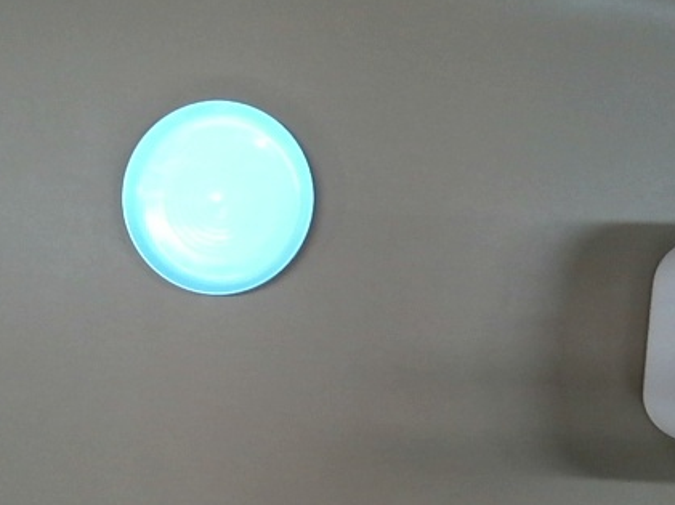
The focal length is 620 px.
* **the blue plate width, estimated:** 18.6 centimetres.
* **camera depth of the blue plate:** 61.2 centimetres.
